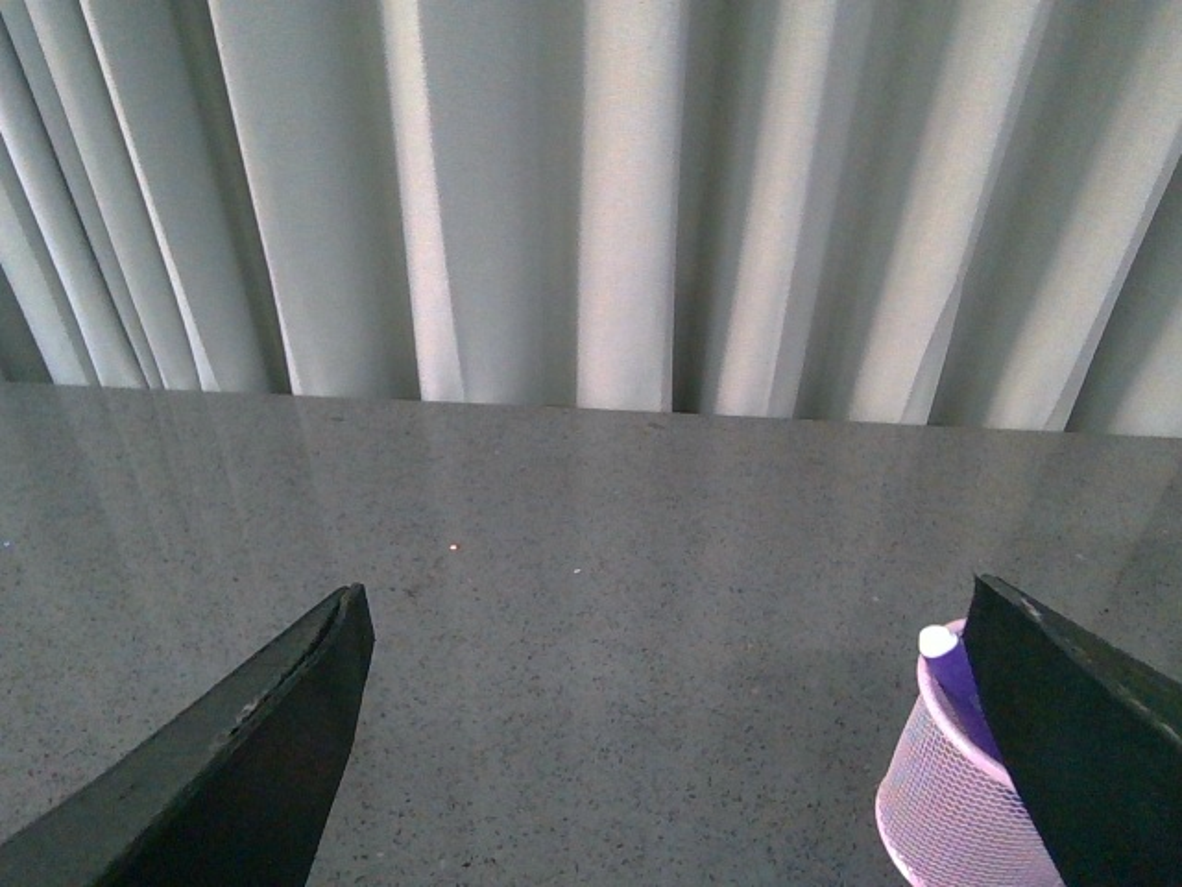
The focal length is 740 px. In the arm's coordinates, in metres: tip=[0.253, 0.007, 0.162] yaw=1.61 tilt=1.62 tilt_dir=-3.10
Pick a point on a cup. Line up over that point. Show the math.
Cup: pixel (950, 802)
Spot straight below the gripper: below the image
Gap right in the image: about 0.135 m
Gap up in the image: about 0.107 m
Image right, in the arm's axes = (cos(yaw), sin(yaw)) = (cos(1.61), sin(1.61)) = (-0.039, 0.999)
Image up, in the arm's axes = (-sin(yaw), cos(yaw)) = (-0.999, -0.039)
Move = gap right * image right + gap up * image up = 0.135 * (-0.039, 0.999) + 0.107 * (-0.999, -0.039) = (-0.112, 0.131) m
Target = tip + move = (0.253, 0.007) + (-0.112, 0.131) = (0.141, 0.138) m
Distance to move = sqrt((-0.112)^2 + 0.131^2) = 0.172 m
Already lined up (within 0.02 m)? 0.172 >= 0.02, so no
